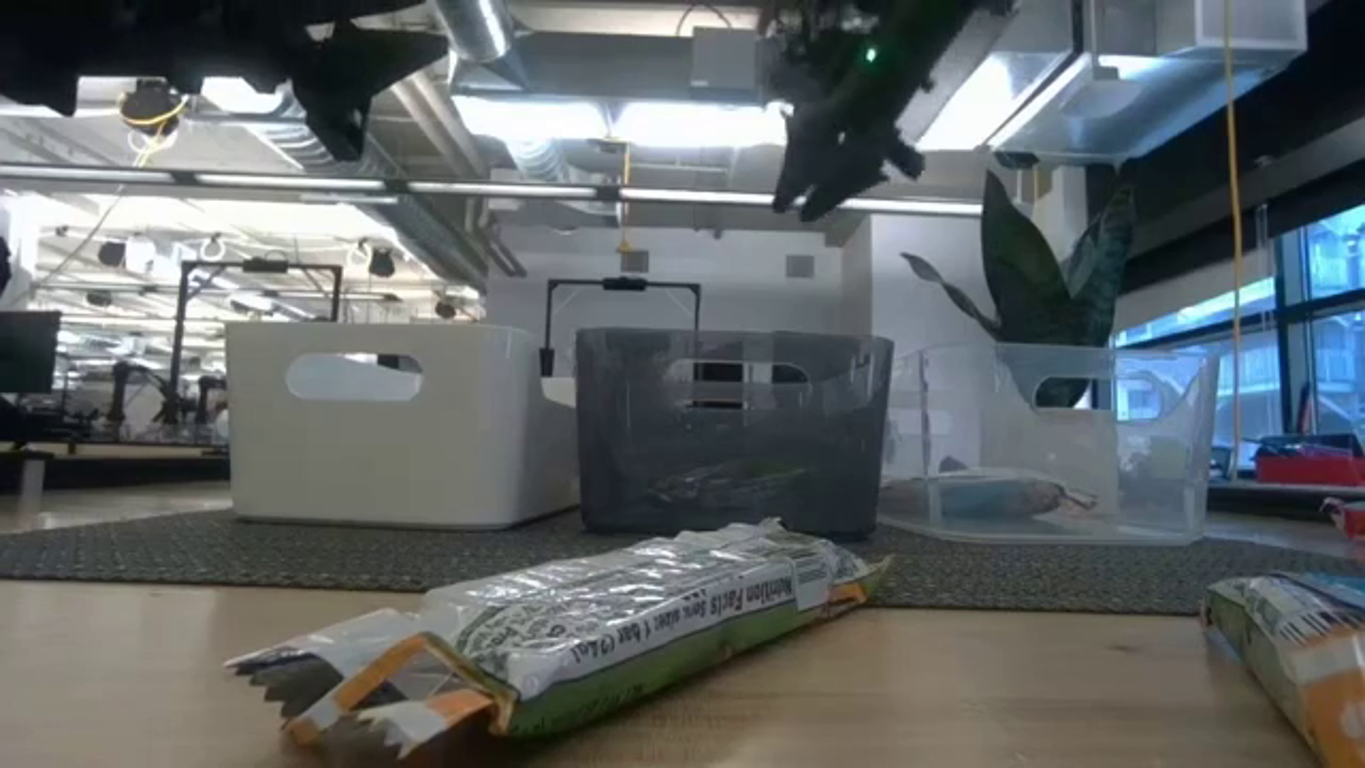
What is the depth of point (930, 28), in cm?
49.8
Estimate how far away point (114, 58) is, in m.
0.36
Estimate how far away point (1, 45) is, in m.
0.35
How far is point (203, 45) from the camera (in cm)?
35.1
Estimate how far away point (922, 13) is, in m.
0.49
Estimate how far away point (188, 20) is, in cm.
34.3
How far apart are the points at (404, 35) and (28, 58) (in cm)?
18.3
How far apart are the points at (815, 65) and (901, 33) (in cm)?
7.3
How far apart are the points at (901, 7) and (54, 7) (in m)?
0.50
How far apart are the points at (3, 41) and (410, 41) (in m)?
0.19
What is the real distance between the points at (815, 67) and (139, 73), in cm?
44.4
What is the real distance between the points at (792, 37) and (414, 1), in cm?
31.1
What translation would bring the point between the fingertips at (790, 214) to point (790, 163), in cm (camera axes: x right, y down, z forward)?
-0.6, -3.2, -3.8
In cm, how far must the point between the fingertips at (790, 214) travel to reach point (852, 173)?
6.0
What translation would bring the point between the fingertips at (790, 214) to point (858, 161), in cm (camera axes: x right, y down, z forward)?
5.5, -4.1, -1.5
